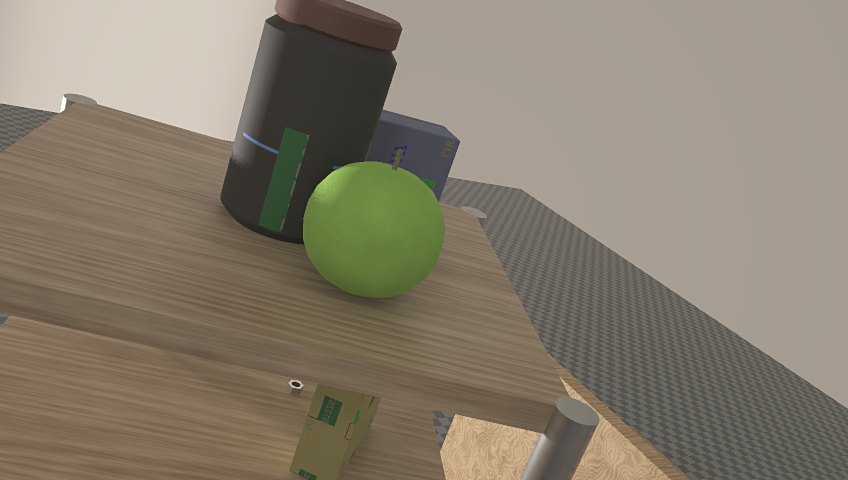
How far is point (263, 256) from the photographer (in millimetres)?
386

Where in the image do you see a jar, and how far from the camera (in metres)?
(307,109), 0.381 metres

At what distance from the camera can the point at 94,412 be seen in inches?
17.26

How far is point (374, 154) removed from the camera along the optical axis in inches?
19.14

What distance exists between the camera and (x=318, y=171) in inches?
15.54

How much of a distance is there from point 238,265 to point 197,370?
17.3 centimetres

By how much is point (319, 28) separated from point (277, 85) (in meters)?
0.036

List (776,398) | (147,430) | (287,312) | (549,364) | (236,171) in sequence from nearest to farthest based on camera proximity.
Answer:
1. (287,312)
2. (549,364)
3. (236,171)
4. (147,430)
5. (776,398)

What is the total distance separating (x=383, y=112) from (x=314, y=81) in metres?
0.128

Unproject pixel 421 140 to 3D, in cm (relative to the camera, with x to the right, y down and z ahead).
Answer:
(-0.2, -6.4, 49.2)

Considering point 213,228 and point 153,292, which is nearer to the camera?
point 153,292

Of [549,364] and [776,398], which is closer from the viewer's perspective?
[549,364]

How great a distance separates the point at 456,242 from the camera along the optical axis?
0.507 m

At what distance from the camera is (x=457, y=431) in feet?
3.026

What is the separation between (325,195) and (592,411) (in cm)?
15.8

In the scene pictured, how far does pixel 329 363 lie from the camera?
32.0 cm

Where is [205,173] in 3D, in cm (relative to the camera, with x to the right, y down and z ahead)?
(-13.5, -4.1, 47.0)

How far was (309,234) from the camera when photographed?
0.360 metres
